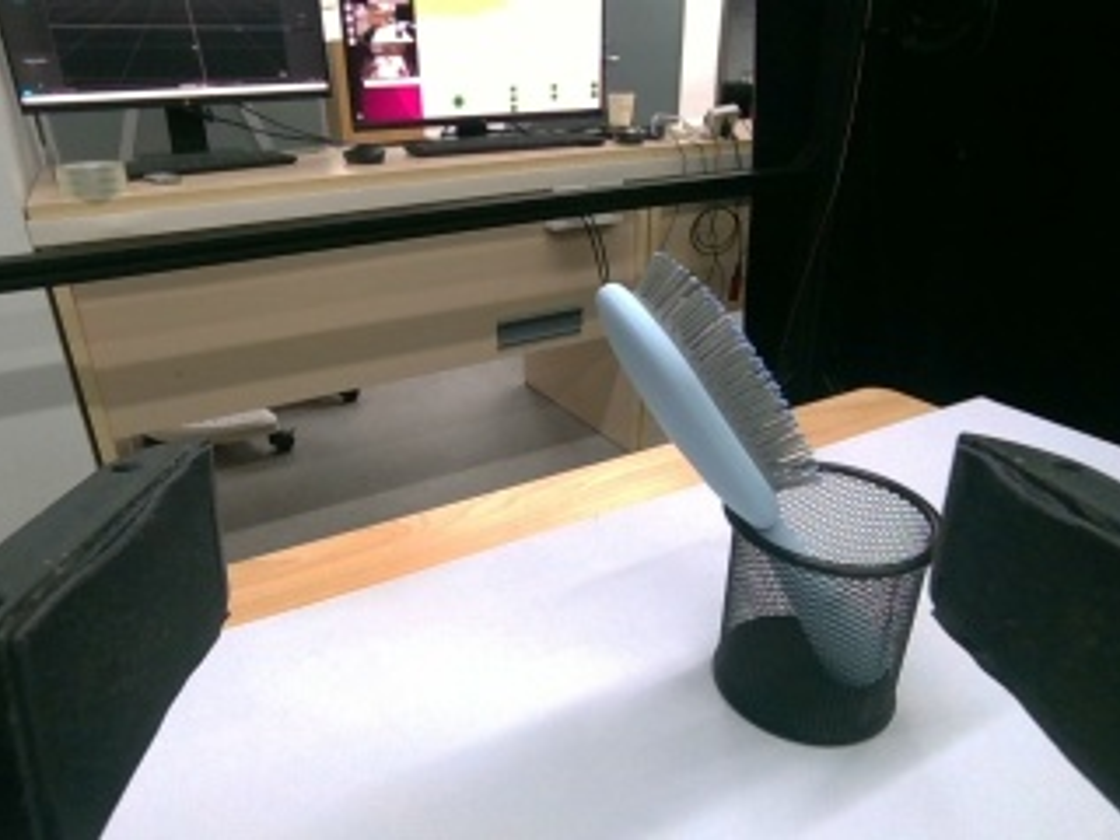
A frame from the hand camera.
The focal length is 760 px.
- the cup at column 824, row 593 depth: 30.2 centimeters.
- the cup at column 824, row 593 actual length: 12.7 centimeters.
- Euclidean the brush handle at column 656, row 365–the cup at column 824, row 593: 12.2 centimeters.
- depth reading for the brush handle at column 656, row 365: 26.4 centimeters.
